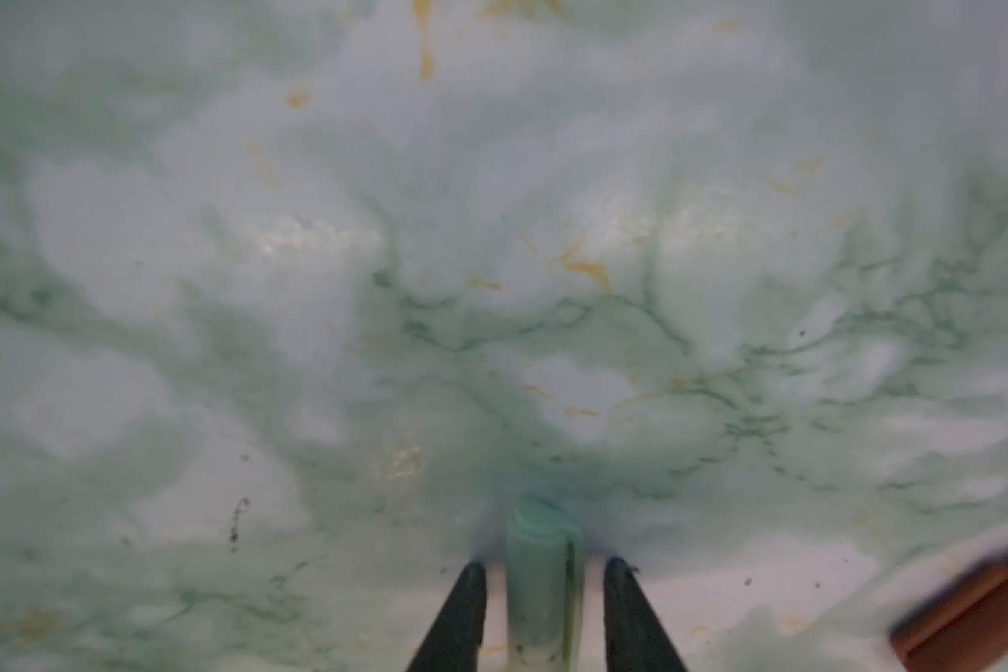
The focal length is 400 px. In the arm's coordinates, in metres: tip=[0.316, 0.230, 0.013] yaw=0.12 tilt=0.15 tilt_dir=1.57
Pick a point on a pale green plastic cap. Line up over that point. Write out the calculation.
Pale green plastic cap: at (538, 564)
Where the gripper would land: (538, 575)
Error right in the picture ~ -0.001 m
Error up in the picture ~ 0.010 m
Picture right, in the arm's axes = (cos(yaw), sin(yaw)) = (cos(0.12), sin(0.12)) = (0.993, 0.120)
Picture up, in the arm's axes = (-sin(yaw), cos(yaw)) = (-0.120, 0.993)
Move = error right * picture right + error up * picture up = -0.001 * (0.993, 0.120) + 0.010 * (-0.120, 0.993) = (-0.002, 0.010) m
Goal = tip + move = (0.316, 0.230) + (-0.002, 0.010) = (0.314, 0.240) m
Length of the move = sqrt((-0.002)**2 + 0.010**2) = 0.010 m
Lined up before moving (within 0.02 m)? 0.010 < 0.02, so yes
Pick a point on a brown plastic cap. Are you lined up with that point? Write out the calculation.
Brown plastic cap: at (989, 621)
Where the gripper would land: (538, 575)
Error right in the picture ~ 0.106 m
Error up in the picture ~ -0.011 m
Picture right, in the arm's axes = (cos(yaw), sin(yaw)) = (cos(0.12), sin(0.12)) = (0.993, 0.120)
Picture up, in the arm's axes = (-sin(yaw), cos(yaw)) = (-0.120, 0.993)
Move = error right * picture right + error up * picture up = 0.106 * (0.993, 0.120) + (-0.011) * (-0.120, 0.993) = (0.107, 0.002) m
Goal = tip + move = (0.316, 0.230) + (0.107, 0.002) = (0.423, 0.232) m
Length of the move = sqrt(0.107**2 + 0.002**2) = 0.107 m
Lined up (within 0.02 m)? 0.107 >= 0.02, so no
